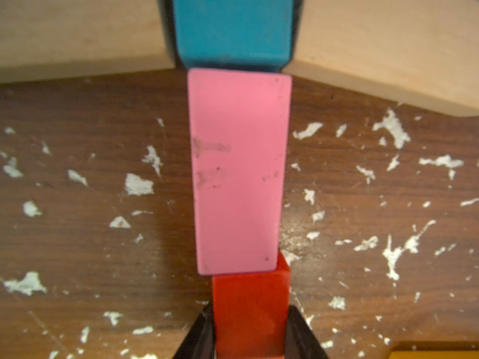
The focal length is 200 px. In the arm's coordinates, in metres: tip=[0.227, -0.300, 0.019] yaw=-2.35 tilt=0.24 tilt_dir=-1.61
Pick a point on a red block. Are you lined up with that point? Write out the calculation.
Red block: pixel (249, 292)
Spot straight below the gripper: (246, 305)
Offset right in the picture: about -0.001 m
Offset up in the picture: about 0.021 m
Picture right, in the arm's axes = (cos(yaw), sin(yaw)) = (cos(-2.35), sin(-2.35)) = (-0.703, -0.711)
Picture up, in the arm's axes = (-sin(yaw), cos(yaw)) = (0.711, -0.703)
Move = offset right * picture right + offset up * picture up = -0.001 * (-0.703, -0.711) + 0.021 * (0.711, -0.703) = (0.016, -0.014) m
Target = tip + move = (0.227, -0.300) + (0.016, -0.014) = (0.243, -0.314) m
Distance to move = sqrt(0.016^2 + (-0.014)^2) = 0.021 m
Lined up (within 0.02 m)? 0.021 >= 0.02, so no
